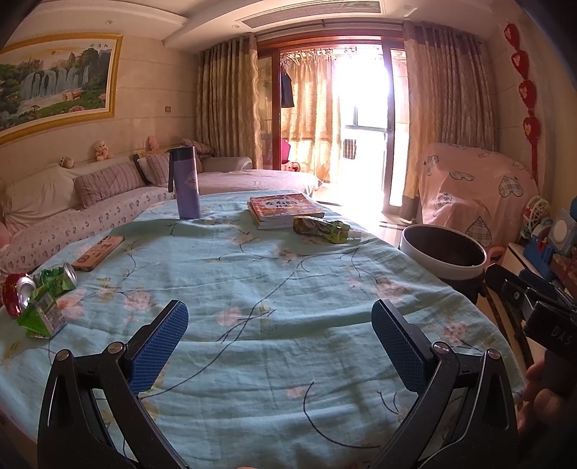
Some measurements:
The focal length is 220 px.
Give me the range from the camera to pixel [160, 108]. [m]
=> 2.16
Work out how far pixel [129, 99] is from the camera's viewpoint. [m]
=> 1.73
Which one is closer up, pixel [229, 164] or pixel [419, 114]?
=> pixel [419, 114]
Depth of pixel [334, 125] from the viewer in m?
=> 3.29
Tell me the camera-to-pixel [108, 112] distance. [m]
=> 1.57
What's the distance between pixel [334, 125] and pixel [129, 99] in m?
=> 3.06
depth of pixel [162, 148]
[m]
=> 2.39
